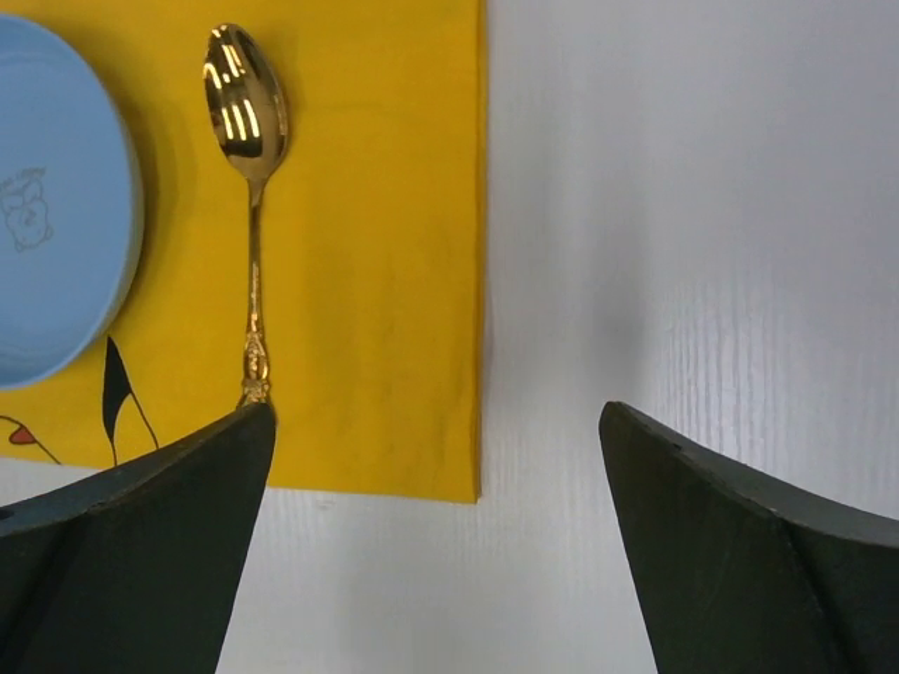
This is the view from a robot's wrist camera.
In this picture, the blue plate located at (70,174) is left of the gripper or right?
Left, as far as I can tell.
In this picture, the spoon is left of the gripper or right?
Left, as far as I can tell.
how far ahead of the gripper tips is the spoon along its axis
167 millimetres forward.
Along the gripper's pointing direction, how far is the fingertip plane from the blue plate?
190 millimetres or so.
